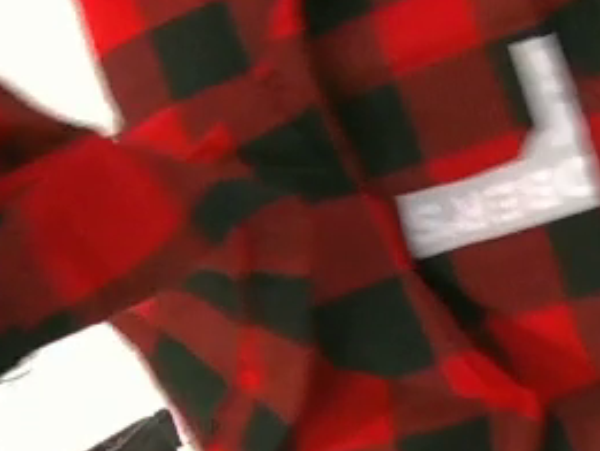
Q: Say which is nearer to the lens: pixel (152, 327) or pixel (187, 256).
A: pixel (187, 256)
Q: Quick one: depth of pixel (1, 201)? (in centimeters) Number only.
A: 19.0
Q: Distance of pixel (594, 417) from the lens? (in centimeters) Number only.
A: 32.5
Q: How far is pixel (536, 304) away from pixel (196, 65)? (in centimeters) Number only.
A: 18.0
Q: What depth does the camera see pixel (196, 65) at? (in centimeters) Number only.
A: 40.4
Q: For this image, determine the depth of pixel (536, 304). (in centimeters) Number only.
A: 32.8
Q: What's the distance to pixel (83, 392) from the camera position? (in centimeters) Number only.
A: 41.0
